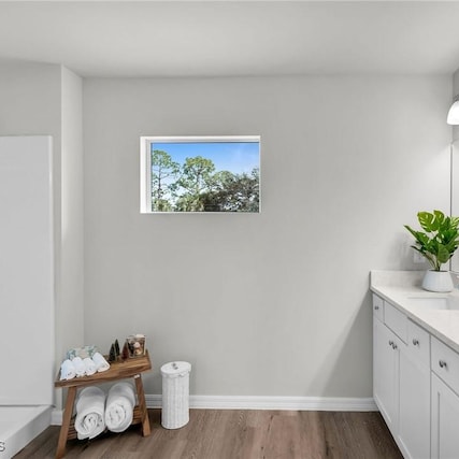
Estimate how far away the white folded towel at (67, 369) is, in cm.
210.3
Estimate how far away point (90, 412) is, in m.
2.100
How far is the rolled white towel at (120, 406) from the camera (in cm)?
215.2
